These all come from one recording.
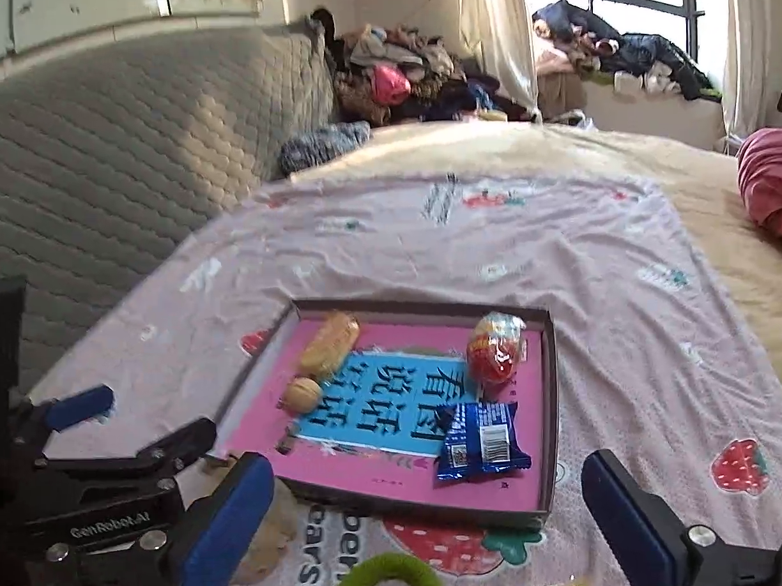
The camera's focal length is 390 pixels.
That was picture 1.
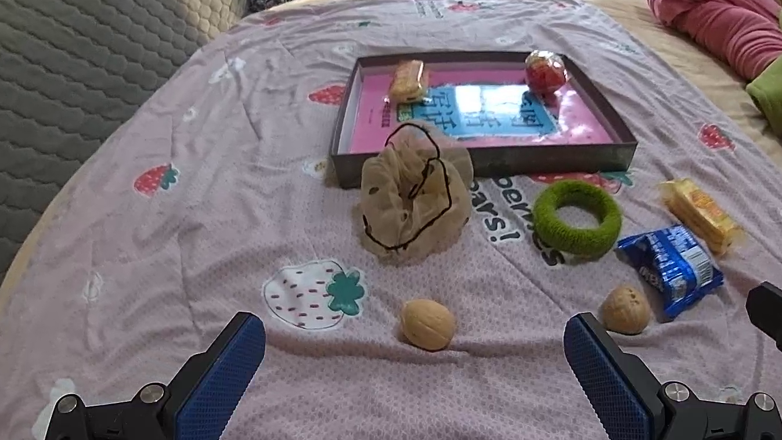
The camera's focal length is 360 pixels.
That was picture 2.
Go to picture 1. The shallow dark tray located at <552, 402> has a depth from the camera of 319 mm.
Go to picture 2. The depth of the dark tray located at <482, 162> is 320 mm.
